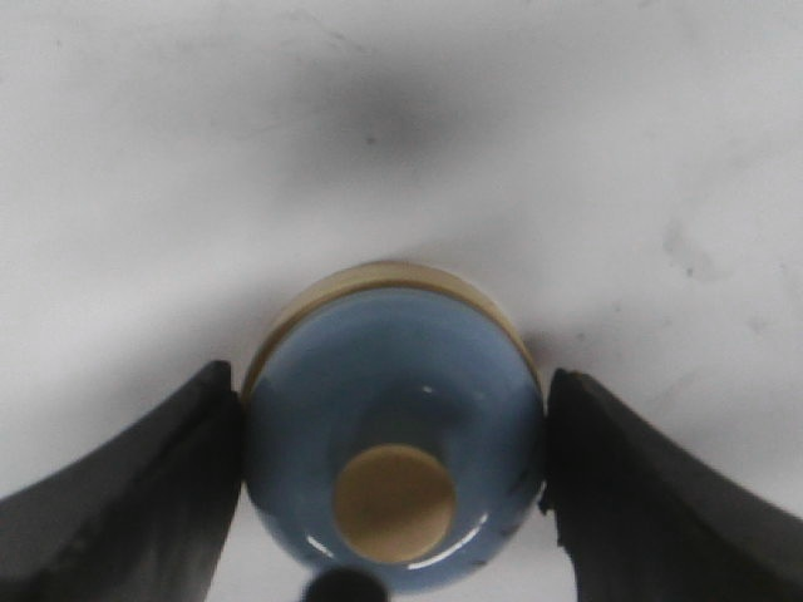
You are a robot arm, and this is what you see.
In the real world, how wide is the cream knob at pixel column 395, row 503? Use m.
The cream knob at pixel column 395, row 503: about 0.018 m.

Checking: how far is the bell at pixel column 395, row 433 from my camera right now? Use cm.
9.8 cm, roughly.

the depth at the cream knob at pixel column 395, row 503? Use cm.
About 9.3 cm from the camera.

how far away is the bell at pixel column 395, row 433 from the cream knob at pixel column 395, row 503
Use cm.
Best guess: 1.0 cm.

